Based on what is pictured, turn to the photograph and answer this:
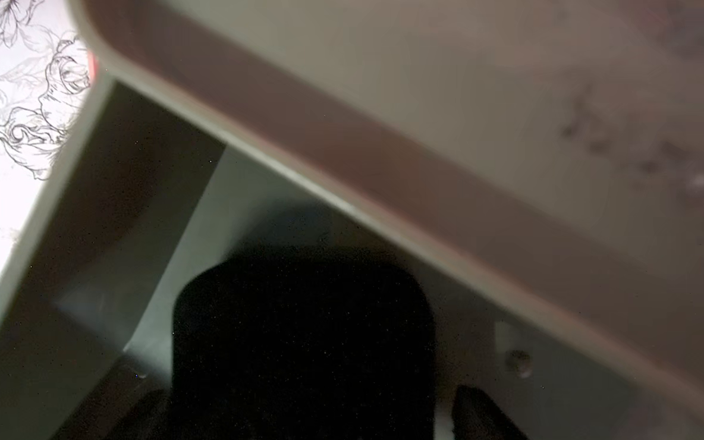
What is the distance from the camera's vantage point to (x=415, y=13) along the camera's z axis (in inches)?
1.82

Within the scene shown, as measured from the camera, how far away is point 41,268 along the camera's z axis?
5.9 centimetres

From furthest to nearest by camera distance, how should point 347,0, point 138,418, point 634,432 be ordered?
point 634,432, point 138,418, point 347,0

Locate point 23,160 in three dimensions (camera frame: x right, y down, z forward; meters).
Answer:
(-0.233, -0.040, 0.261)

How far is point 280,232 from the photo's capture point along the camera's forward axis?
0.11 meters

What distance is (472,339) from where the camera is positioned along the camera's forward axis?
0.11m

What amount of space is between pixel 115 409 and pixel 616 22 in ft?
0.45

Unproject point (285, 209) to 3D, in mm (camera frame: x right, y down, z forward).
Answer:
(-18, -3, 106)

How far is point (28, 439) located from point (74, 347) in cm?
2.1

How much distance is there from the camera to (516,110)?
4.7 centimetres

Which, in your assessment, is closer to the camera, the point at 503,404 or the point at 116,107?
the point at 116,107

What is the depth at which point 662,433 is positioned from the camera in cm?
11.0

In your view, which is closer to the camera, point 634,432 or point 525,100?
point 525,100

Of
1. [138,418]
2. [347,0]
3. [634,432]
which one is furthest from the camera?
[634,432]

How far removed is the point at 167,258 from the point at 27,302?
46 millimetres

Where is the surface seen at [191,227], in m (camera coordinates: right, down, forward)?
(-0.045, 0.002, 0.107)

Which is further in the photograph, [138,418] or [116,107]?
[138,418]

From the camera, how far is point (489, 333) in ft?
0.36

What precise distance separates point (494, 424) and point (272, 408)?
0.04 m

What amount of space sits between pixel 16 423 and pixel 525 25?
0.11 metres

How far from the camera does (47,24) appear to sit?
0.837 ft

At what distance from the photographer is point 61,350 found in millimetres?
78
